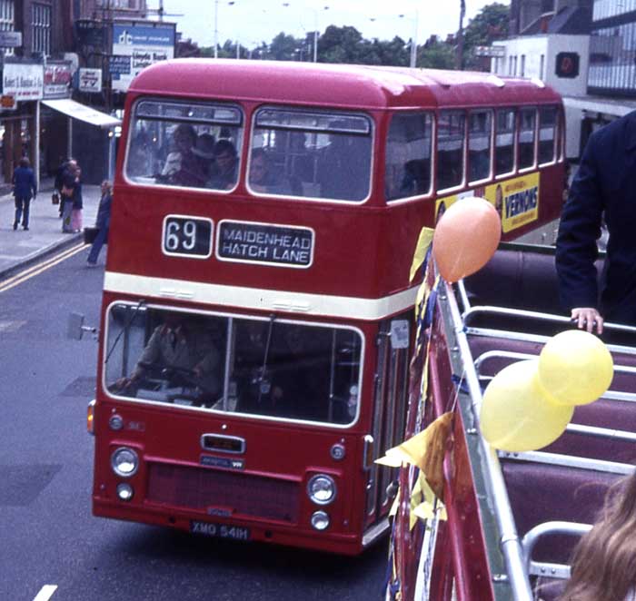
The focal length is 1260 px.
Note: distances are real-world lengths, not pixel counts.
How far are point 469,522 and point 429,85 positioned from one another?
26.5 ft

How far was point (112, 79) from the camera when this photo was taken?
53062 millimetres

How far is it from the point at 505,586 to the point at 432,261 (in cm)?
472

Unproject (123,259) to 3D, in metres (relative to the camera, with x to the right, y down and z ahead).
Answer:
(-1.47, -0.31, 9.47)

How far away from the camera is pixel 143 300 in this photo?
9414mm

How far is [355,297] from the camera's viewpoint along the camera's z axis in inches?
358

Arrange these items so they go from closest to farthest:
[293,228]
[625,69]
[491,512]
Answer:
[491,512], [293,228], [625,69]

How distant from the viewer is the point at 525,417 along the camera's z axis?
2.63 m

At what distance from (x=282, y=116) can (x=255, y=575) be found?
3.60 meters

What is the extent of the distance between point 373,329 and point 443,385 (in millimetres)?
4494

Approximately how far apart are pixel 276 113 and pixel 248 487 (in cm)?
282

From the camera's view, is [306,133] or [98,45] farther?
[98,45]

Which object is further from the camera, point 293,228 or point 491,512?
point 293,228

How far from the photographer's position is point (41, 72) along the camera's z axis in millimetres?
44344

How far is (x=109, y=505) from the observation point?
9820 mm

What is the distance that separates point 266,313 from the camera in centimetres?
920

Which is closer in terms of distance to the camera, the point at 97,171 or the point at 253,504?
the point at 253,504

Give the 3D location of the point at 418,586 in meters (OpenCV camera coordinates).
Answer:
(0.35, 0.99, 4.38)

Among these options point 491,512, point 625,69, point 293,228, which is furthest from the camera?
point 625,69

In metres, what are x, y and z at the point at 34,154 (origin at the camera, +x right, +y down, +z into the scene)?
(-10.27, -5.27, 45.47)

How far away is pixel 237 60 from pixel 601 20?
44.8 metres

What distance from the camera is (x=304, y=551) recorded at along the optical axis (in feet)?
34.6

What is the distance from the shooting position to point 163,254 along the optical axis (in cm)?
943
